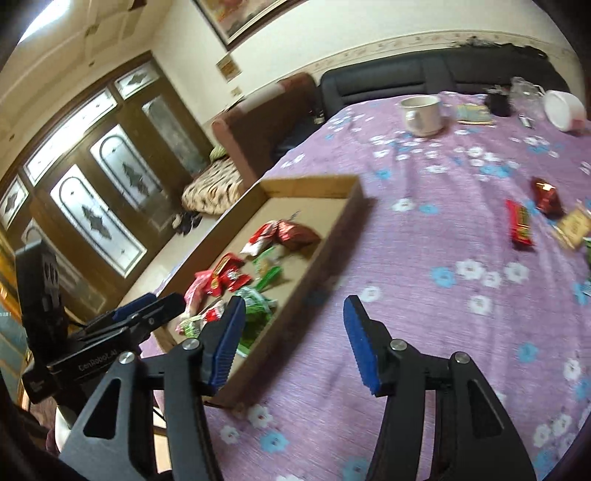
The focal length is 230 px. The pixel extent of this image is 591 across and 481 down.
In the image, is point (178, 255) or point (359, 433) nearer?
point (359, 433)

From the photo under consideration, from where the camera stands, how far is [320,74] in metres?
1.492

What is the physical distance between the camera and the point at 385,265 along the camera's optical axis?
20.7cm

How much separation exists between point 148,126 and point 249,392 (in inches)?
129.98

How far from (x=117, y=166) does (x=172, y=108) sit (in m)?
1.129

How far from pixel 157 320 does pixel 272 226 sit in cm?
19.3

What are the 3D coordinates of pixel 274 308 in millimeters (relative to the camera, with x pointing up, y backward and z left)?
(-66, -226, 19)

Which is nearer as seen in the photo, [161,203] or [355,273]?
[355,273]

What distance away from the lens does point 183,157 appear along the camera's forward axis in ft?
9.079

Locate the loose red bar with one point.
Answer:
(521, 226)

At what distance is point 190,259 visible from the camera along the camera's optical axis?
32.2 cm

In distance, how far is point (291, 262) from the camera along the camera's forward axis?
0.264m

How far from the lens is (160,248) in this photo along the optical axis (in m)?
2.724

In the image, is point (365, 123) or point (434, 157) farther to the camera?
point (365, 123)

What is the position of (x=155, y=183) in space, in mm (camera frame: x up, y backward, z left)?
(803, -2545, 1830)

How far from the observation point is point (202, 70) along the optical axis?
1.990 meters

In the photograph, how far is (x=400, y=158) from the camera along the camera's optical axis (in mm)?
309

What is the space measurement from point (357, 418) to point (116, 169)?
10.427 feet
